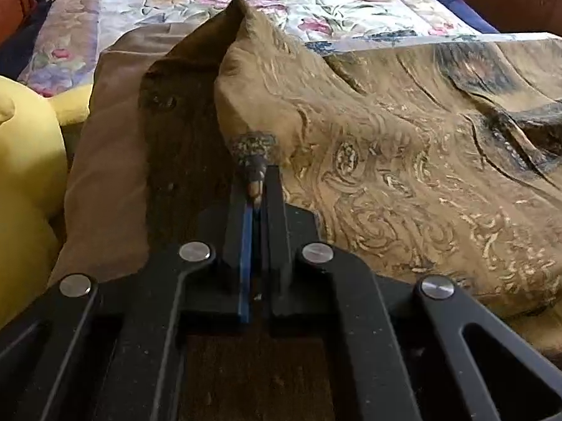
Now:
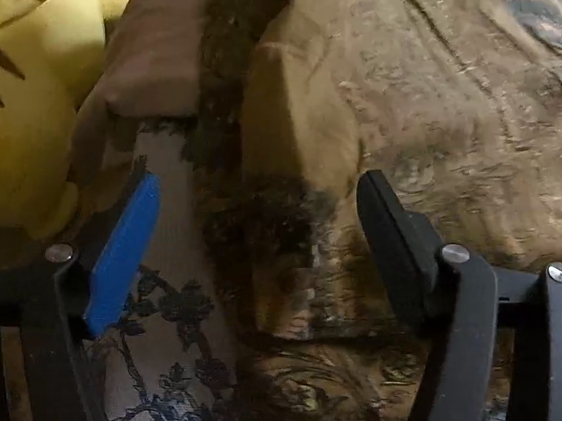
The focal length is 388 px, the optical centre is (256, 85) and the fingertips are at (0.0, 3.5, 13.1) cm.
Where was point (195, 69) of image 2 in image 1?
[143, 246]
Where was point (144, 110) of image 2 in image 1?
[103, 277]
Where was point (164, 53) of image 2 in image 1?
[112, 232]
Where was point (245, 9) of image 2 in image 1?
[184, 168]
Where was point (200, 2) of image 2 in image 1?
[141, 166]
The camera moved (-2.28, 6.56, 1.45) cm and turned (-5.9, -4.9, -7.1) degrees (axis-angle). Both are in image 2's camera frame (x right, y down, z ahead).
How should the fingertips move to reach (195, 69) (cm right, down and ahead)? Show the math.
In image 1: (143, 246)
Lens distortion: too large to triangulate
Depth by eye ≈ 18.2 cm
Right of the camera = (x − centre x) × depth ÷ focal length = (195 − 256) × 18.2 ÷ 388 = -2.9 cm
Down from the camera = (y − centre y) × depth ÷ focal length = (69 − 85) × 18.2 ÷ 388 = -0.8 cm
From the fingertips = (right, down, depth) − fingertips = (-2.9, -0.8, 18.2) − (0.0, 3.5, 13.1) = (-2.9, -4.3, 5.1) cm
Between the fingers? no
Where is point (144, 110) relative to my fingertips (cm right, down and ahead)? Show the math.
In image 1: (103, 277)
Lens distortion: too large to triangulate
Depth by eye ≈ 17.3 cm
Right of the camera = (x − centre x) × depth ÷ focal length = (144 − 256) × 17.3 ÷ 388 = -5.0 cm
Down from the camera = (y − centre y) × depth ÷ focal length = (110 − 85) × 17.3 ÷ 388 = 1.1 cm
From the fingertips = (right, down, depth) − fingertips = (-5.0, 1.1, 17.3) − (0.0, 3.5, 13.1) = (-5.0, -2.4, 4.2) cm
Between the fingers? no
